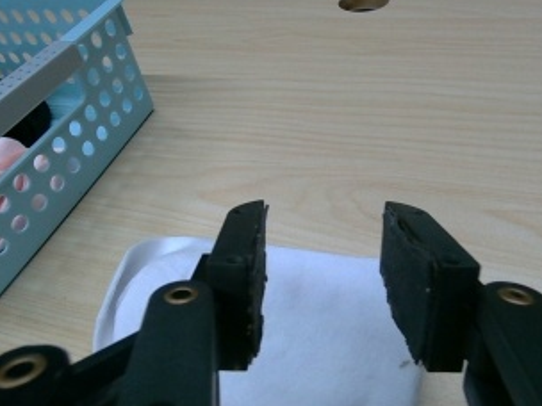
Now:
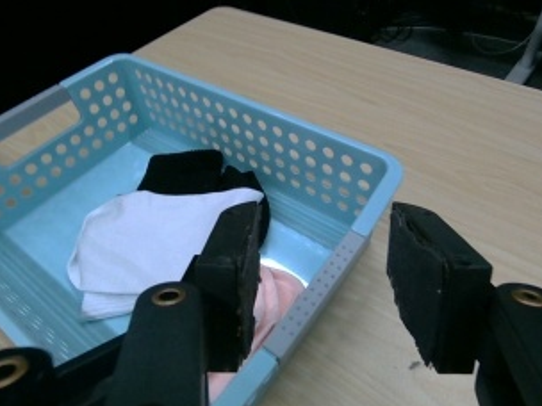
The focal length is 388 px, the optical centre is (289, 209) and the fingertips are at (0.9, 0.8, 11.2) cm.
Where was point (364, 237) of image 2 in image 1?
[71, 42]
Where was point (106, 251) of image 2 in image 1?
out of view
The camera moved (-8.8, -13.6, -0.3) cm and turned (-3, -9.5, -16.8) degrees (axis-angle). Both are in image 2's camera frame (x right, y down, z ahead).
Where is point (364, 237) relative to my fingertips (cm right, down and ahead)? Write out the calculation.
Same point in image 1: (71, 42)
Lens distortion: small
Without the rotation = (71, 42) rotated by (3, 9.5, 16.8) degrees = (200, -16)
Disparity in y = -16 - 237 = -253 px
Pixels from centre = -16 - 209 = -225 px
Depth = (focal length * move down - pixels from centre * move ahead) / disparity = (388 * (-13.6) - (-225) * (-0.3)) / (-253) = (-5276.8 - 67.5) / (-253) = -5344.3 / (-253) = 21.1 cm
Right of the camera = (x - centre x) * depth / focal length = (364 - 289) * 21.1 / 388 = 4.1 cm
Down from the camera = (y - centre y) * depth / focal length = (237 - 209) * 21.1 / 388 = 1.5 cm
From the fingertips = (right, down, depth) - fingertips = (4.1, 1.5, 21.1) - (0.9, 0.8, 11.2) = (3.2, 0.7, 9.9) cm
Between the fingers? no
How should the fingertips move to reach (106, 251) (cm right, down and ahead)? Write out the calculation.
Same point in image 1: out of view, so can't triangulate
Depth: about 28.0 cm
Right of the camera = (x - centre x) * depth / focal length = (106 - 289) * 28.0 / 388 = -13.2 cm
Down from the camera = (y - centre y) * depth / focal length = (251 - 209) * 28.0 / 388 = 3.0 cm
From the fingertips = (right, down, depth) - fingertips = (-13.2, 3.0, 28.0) - (0.9, 0.8, 11.2) = (-14.1, 2.2, 16.8) cm
Between the fingers? no
